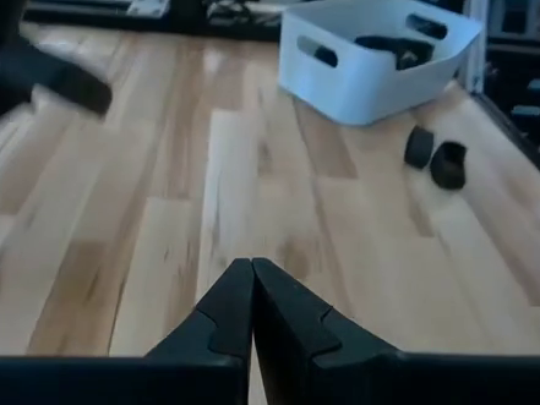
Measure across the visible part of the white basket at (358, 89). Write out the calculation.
Physical size ≈ 19.8 cm
Edge pixels: (281, 58), (461, 58)
Apparent size = 461 − 281 = 180 px
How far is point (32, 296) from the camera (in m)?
0.23
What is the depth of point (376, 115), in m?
0.41
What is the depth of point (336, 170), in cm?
34.9
